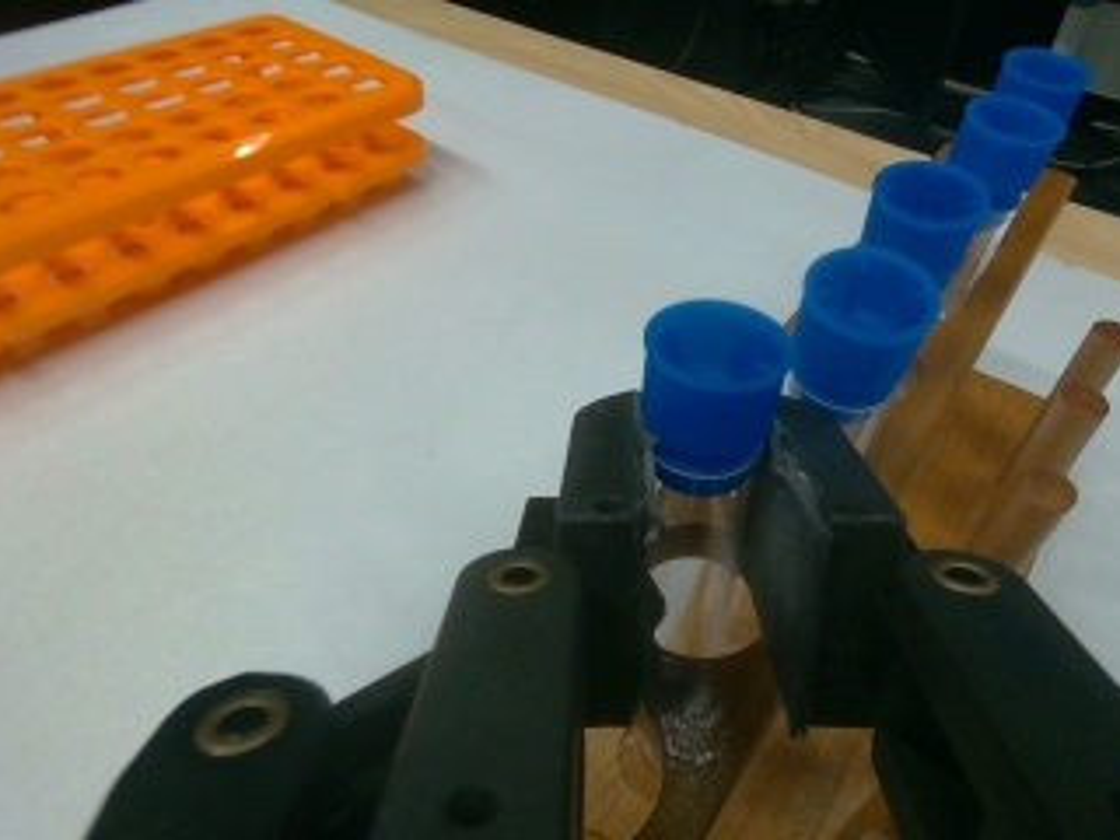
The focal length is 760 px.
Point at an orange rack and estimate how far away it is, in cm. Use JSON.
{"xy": [89, 180], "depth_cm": 26.5}
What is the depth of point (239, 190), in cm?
30.1
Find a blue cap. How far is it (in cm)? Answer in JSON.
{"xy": [929, 201], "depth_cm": 9.3}
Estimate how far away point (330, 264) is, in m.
0.310
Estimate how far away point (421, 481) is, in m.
0.231
